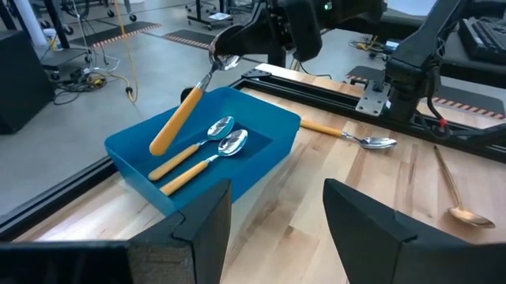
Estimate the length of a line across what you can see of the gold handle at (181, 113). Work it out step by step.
Actual span ≈ 9.4 cm
Opposite edges: (153, 154), (199, 88)
Span in the image = √((199 − 153)² + (154 − 88)²) = 80 px
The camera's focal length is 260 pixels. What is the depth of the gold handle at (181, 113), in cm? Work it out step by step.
Depth = focal length × actual span ÷ span in the image = 260 × 9.4 ÷ 80 = 30.6 cm
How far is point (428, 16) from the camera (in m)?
0.43
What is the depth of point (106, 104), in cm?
222.8
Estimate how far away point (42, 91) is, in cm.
210.7
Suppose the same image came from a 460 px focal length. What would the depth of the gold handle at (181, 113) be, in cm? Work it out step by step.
Depth = focal length × actual span ÷ span in the image = 460 × 9.4 ÷ 80 = 54.0 cm
